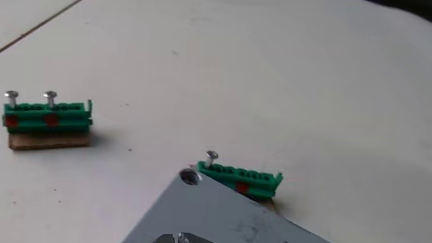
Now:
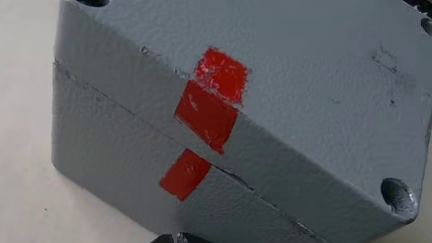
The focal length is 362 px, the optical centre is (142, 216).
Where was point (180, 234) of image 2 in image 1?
on the gripper
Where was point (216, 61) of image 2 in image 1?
out of view
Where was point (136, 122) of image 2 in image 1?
out of view
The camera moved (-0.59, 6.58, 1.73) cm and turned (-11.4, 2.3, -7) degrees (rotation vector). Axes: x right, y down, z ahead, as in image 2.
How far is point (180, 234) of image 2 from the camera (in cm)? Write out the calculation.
Same point in image 1: it moves with the camera, so can't triangulate
Estimated depth ≈ 9.5 cm
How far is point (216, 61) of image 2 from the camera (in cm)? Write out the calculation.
Same point in image 1: out of view, so can't triangulate
Estimated depth ≈ 6.3 cm
